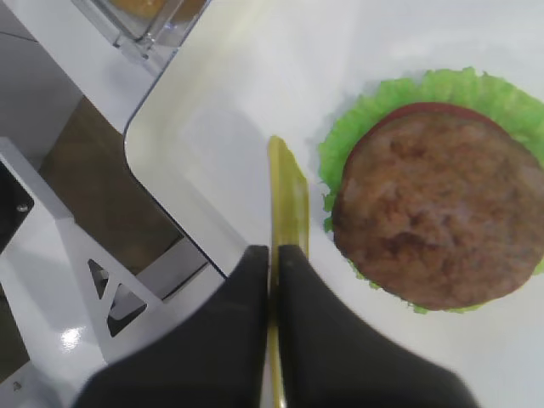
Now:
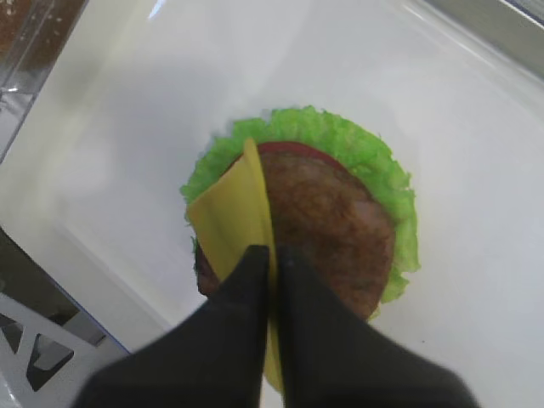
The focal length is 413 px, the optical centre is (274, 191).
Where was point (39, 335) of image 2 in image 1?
[120, 284]
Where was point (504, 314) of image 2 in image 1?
out of view
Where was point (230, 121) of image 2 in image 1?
[369, 83]
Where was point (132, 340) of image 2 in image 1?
hidden
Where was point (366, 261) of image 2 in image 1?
[527, 229]
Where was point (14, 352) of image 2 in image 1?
[100, 297]
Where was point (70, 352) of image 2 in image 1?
[144, 304]
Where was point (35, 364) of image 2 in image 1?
[110, 312]
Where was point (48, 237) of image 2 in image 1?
[172, 186]
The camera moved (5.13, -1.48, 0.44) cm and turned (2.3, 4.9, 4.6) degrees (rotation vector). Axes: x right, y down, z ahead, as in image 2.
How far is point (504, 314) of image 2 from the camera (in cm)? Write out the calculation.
Same point in image 1: out of view, so can't triangulate
Depth ~ 20.4 cm
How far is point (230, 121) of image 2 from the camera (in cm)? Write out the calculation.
Same point in image 1: (369, 83)
Lens distortion: small
Corrected for the turn = (369, 83) rotated by (-2.3, -4.9, -4.6) degrees = (324, 96)
Shift in x = 324 - 230 = 94 px
Pixels from centre = 324 - 274 = 50 px
Depth = (focal length * move right - pixels from centre * move ahead) / shift = (413 * 5.13 - 50 * 0.44) / 94 = (2118.69 - 22) / 94 = 2096.69 / 94 = 22.3 cm
